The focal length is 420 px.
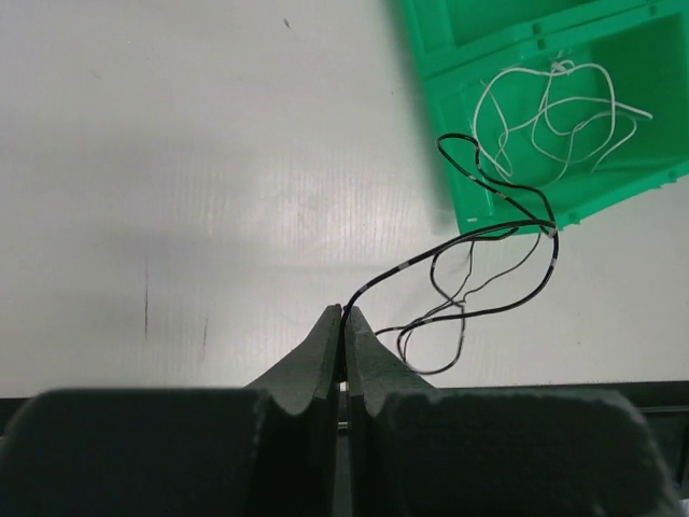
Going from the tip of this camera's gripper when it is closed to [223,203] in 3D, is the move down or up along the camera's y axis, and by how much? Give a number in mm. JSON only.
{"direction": "up", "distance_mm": 61}

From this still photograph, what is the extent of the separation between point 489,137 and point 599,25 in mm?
99

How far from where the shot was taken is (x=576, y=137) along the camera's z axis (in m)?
0.36

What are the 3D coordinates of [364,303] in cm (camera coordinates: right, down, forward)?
(1.4, 3.0, 33.9)

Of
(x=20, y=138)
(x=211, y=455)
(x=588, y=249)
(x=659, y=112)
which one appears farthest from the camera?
(x=588, y=249)

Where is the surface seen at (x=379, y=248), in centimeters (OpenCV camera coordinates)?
(2.6, -1.3, 33.5)

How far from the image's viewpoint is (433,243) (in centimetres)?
34.6

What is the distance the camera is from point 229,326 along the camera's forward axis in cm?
31.5

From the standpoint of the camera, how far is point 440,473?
0.03m

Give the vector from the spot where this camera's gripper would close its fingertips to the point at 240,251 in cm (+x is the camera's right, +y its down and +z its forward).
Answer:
(-7.6, -2.7, 16.0)

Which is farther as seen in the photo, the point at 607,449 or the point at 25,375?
the point at 25,375

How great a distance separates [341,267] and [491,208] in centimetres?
11.9

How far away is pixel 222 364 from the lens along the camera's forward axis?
318 millimetres

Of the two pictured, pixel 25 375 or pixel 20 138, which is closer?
pixel 20 138

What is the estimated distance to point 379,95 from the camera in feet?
1.04

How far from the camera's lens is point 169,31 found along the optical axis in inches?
10.87

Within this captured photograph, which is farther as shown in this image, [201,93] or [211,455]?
[201,93]

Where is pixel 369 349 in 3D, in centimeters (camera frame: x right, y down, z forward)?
(0.5, 2.0, 10.1)

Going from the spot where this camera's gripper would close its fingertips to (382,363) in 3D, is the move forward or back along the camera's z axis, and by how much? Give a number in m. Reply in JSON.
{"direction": "back", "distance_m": 0.057}

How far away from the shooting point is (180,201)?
11.57 inches

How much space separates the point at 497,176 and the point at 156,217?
26.3 cm

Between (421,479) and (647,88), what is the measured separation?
1.289ft

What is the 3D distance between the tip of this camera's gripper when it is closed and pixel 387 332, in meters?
0.20

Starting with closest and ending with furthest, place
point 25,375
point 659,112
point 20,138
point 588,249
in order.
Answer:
1. point 20,138
2. point 25,375
3. point 659,112
4. point 588,249

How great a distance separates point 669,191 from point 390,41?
0.996 ft

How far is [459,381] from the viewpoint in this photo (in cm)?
37.3

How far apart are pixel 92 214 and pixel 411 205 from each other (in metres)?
0.23
